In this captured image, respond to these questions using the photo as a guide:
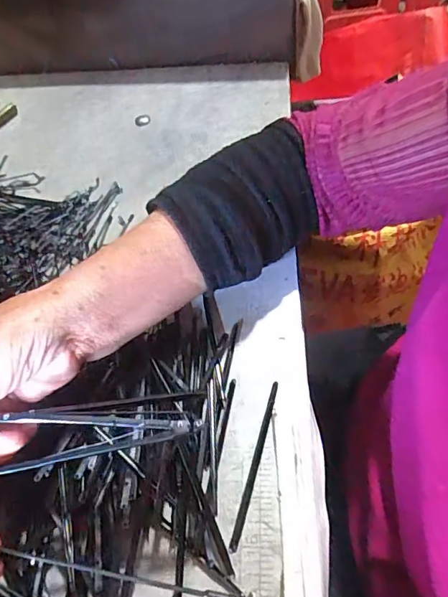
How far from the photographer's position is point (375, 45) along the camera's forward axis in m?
0.912

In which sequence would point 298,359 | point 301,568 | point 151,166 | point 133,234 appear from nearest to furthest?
point 301,568
point 133,234
point 298,359
point 151,166

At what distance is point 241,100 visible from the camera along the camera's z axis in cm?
49.1

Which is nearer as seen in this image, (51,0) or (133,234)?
(133,234)

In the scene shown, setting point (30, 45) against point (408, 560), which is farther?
point (30, 45)

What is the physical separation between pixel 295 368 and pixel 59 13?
1.536 feet

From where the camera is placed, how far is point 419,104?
252mm

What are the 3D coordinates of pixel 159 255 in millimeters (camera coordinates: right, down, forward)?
(-37, -25, 269)

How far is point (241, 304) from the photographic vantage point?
339 millimetres

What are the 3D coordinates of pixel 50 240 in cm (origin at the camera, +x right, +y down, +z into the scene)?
(-14.4, -4.8, 38.4)

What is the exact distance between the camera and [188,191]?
0.291 metres

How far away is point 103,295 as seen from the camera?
250 mm

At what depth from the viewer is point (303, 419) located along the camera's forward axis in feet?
0.943

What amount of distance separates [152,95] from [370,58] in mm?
620

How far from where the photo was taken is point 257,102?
19.28 inches

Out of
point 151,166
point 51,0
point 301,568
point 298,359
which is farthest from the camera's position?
point 51,0

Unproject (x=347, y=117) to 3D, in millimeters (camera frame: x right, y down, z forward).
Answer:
(79, -116, 297)

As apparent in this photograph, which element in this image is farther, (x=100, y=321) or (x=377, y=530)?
(x=377, y=530)

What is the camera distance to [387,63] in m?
0.939

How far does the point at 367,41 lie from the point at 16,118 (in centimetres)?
71.8

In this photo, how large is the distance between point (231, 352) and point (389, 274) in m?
0.407

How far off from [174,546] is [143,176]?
308mm
